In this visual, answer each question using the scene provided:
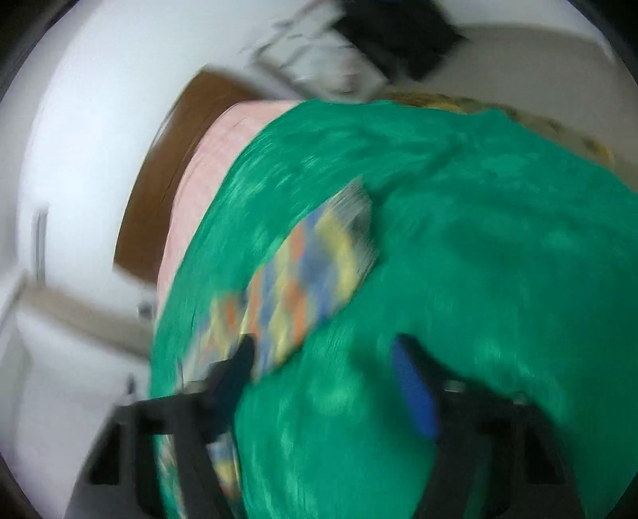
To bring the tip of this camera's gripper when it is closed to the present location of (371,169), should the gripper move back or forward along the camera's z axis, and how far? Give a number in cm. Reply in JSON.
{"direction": "forward", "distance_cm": 7.7}

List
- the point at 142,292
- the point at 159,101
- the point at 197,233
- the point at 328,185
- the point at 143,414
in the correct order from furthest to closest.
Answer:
the point at 142,292 → the point at 159,101 → the point at 197,233 → the point at 328,185 → the point at 143,414

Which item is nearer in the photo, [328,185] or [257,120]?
[328,185]

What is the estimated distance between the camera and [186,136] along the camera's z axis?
1.297m

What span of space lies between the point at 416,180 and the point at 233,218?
1.337 ft

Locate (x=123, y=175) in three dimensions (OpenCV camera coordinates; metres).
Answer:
(-1.525, -0.738, 1.301)

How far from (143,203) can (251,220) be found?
5.554ft

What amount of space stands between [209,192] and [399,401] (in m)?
1.328

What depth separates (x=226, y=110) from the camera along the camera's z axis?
1.183 m

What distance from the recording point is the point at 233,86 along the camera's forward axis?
47.37 inches

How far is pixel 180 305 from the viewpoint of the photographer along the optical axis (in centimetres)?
69.4

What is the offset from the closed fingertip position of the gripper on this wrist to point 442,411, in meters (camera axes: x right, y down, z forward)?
(0.037, 0.008, -0.067)

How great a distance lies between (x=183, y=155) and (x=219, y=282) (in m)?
1.476

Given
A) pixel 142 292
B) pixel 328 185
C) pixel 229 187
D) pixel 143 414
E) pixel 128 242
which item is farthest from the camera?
pixel 142 292

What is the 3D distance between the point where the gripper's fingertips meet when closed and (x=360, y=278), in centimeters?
4.3

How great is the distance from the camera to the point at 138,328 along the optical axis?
203.8cm

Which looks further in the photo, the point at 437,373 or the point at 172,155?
the point at 172,155

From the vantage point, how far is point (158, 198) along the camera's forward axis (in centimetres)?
145.8

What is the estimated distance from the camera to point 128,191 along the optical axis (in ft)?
4.540

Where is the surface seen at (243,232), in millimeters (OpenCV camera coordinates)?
(-131, -65, 388)

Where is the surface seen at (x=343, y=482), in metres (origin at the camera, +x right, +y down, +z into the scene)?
(0.011, 0.115, 0.098)

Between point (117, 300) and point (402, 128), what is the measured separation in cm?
276.4

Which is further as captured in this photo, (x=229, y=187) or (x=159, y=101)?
(x=159, y=101)

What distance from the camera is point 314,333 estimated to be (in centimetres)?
16.2

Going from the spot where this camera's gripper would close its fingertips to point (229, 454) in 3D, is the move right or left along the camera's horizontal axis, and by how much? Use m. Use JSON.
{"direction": "left", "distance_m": 0.108}

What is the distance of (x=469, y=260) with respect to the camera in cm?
10.4

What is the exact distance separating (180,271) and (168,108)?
124.1 centimetres
